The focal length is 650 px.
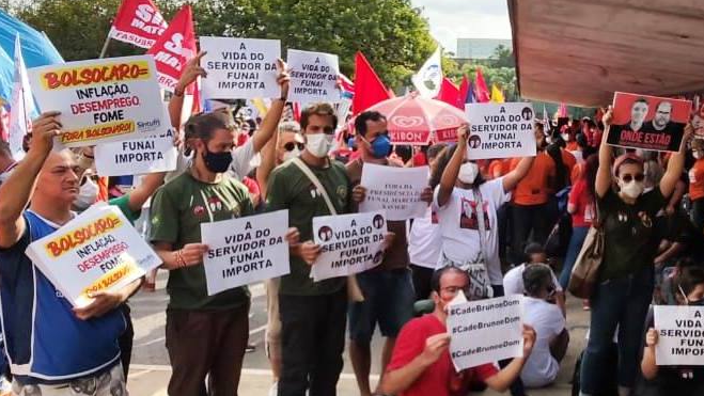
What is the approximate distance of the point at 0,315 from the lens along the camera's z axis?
2.75 metres

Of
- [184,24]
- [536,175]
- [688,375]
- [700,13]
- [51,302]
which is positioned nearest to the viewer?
[51,302]

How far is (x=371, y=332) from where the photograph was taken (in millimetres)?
4444

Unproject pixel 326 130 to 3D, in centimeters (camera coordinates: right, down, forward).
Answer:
(-15, -40, 388)

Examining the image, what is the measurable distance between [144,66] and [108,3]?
106 ft

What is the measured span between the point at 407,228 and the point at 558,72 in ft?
29.5

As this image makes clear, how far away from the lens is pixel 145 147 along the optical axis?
3.49 metres

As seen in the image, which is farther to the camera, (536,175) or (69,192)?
(536,175)

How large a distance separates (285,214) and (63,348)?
1.31 meters

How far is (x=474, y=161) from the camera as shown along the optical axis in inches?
196

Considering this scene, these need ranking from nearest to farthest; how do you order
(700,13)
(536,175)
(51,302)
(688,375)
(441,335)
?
1. (51,302)
2. (441,335)
3. (688,375)
4. (700,13)
5. (536,175)

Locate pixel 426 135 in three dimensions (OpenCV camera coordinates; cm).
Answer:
(81, -68, 697)

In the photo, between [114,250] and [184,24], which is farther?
[184,24]

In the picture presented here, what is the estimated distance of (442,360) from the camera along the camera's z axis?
3386mm

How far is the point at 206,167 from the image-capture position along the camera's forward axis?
11.2 ft

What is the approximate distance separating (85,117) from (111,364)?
3.49ft

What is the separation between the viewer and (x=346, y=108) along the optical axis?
35.5ft

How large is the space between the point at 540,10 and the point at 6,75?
475cm

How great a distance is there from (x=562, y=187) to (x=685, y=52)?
97.6 inches

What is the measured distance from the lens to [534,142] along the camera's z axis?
14.9 ft

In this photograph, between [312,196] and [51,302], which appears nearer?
[51,302]

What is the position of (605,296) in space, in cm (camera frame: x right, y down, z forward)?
(167, 65, 420)

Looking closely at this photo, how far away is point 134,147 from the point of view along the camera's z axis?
3.49 meters
